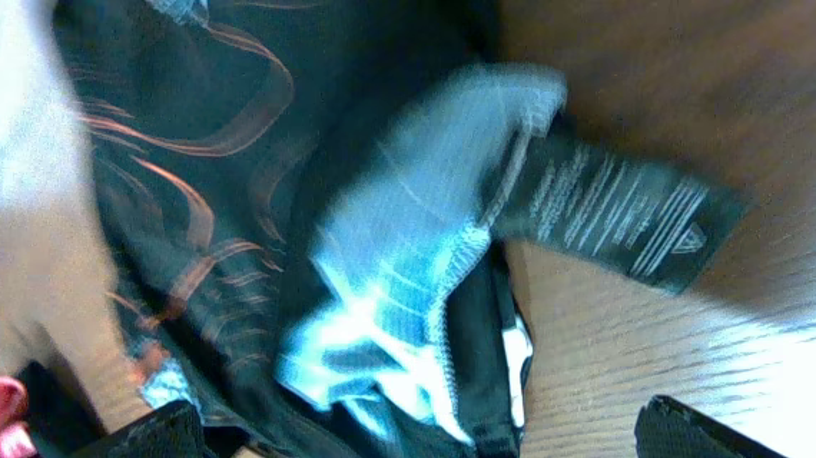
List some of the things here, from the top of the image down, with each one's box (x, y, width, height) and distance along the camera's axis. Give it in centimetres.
light blue cloth: [276, 64, 291, 380]; 12.1 cm
black clothing tag: [494, 130, 250, 162]; 11.0 cm

